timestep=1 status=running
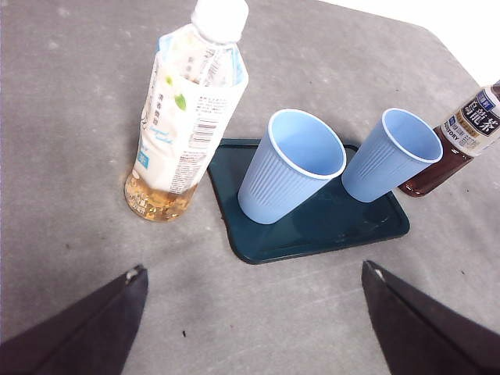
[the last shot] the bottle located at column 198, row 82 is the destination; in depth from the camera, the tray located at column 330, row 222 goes closer
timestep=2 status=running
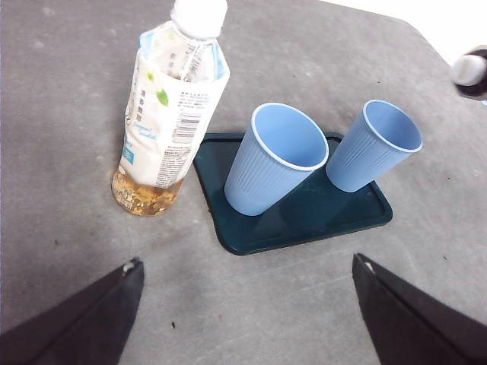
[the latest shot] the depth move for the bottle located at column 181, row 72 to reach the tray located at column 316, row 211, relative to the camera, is farther
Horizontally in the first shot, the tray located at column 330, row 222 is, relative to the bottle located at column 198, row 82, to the right.
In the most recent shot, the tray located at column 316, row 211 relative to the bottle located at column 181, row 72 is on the right.
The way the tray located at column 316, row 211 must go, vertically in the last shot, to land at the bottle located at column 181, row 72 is up.
